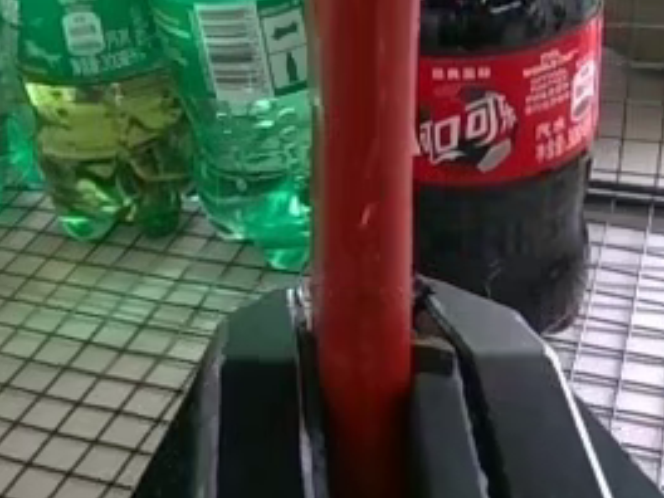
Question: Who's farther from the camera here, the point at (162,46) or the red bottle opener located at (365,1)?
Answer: The point at (162,46)

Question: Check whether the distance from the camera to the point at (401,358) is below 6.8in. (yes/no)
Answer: Yes

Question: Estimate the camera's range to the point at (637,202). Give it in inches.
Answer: 13.5in

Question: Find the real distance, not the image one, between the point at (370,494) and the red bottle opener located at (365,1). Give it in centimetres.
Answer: 3.5cm

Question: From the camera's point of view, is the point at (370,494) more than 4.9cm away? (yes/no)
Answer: Yes

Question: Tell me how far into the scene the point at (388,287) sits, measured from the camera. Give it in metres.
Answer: 0.070m

